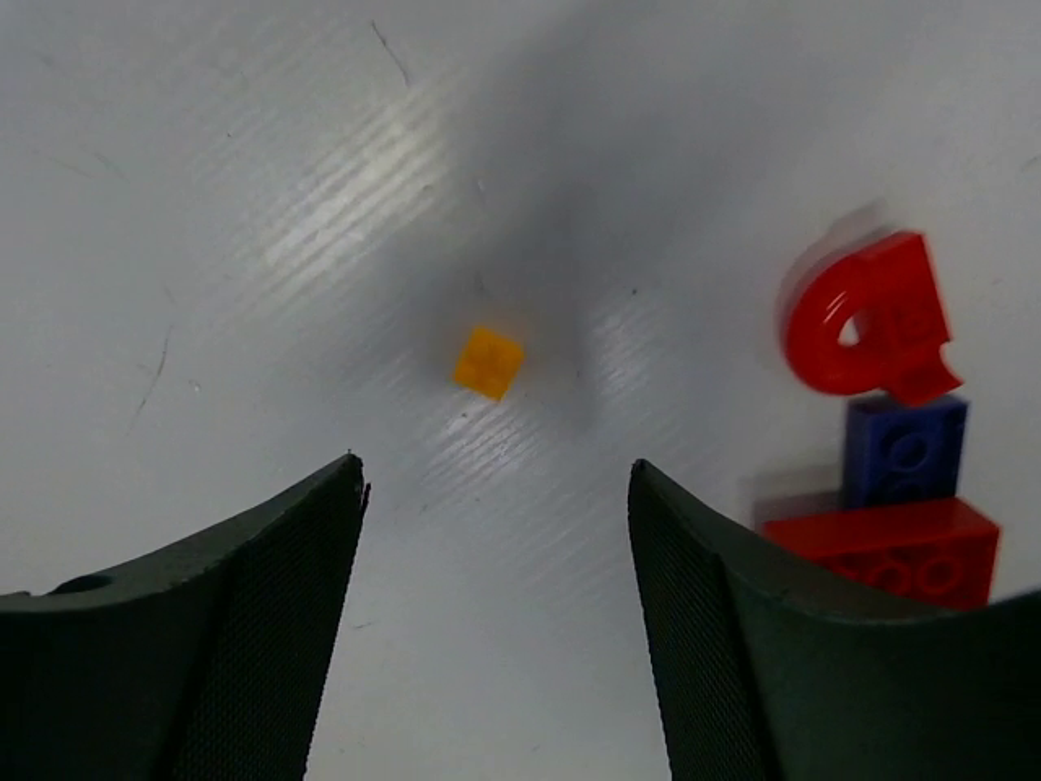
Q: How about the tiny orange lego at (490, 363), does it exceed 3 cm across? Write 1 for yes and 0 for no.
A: 0
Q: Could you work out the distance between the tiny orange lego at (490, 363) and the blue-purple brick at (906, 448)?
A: Best guess: 13.2 cm.
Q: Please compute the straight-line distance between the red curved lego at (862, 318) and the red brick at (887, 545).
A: 6.6 cm or so.
